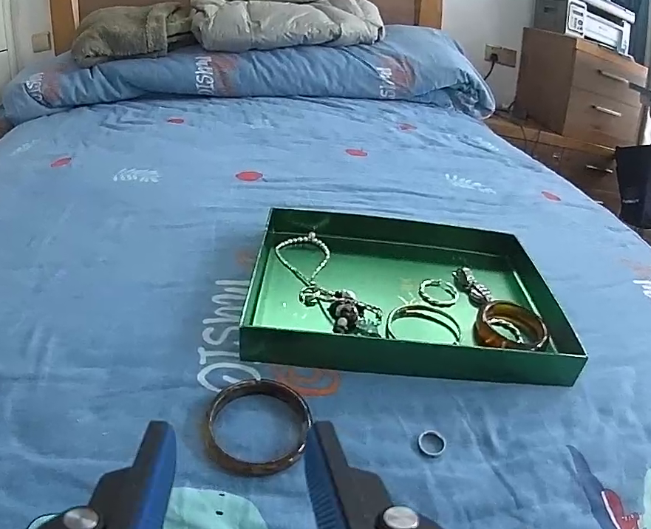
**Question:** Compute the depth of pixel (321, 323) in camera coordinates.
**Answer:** 39.6 cm

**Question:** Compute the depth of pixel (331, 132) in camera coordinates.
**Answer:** 96.2 cm

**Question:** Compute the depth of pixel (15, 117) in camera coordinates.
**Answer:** 107.8 cm

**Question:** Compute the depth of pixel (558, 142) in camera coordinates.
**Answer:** 167.2 cm

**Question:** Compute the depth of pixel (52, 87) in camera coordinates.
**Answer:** 109.5 cm

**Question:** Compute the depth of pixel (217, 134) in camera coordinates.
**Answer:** 90.7 cm

